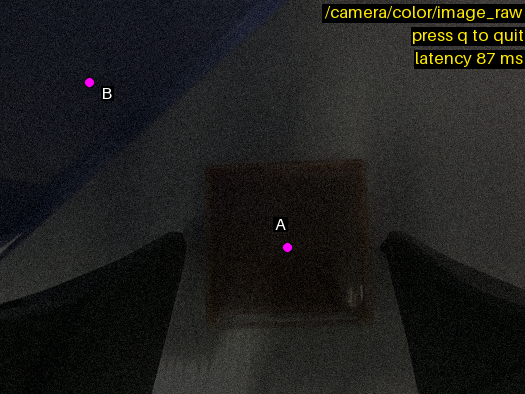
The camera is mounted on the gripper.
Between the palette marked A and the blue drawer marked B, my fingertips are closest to the palette.
